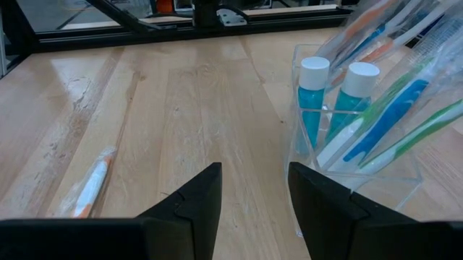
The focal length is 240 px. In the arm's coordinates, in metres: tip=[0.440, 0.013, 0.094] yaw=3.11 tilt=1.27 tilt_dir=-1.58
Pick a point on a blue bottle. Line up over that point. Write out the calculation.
Blue bottle: pixel (314, 64)
Spot straight below the gripper: below the picture
Gap right in the picture ≈ 0.055 m
Gap up in the picture ≈ 0.103 m
Picture right, in the arm's axes = (cos(yaw), sin(yaw)) = (cos(3.11), sin(3.11)) = (-1.000, 0.032)
Picture up, in the arm's axes = (-sin(yaw), cos(yaw)) = (-0.032, -1.000)
Move = gap right × picture right + gap up × picture up = 0.055 × (-1.000, 0.032) + 0.103 × (-0.032, -1.000) = (-0.058, -0.101) m
Goal = tip + move = (0.440, 0.013) + (-0.058, -0.101) = (0.382, -0.088) m
Distance to move = √((-0.058)² + (-0.101)²) = 0.116 m
Already lined up (within 0.02 m)? 0.116 ≥ 0.02, so no
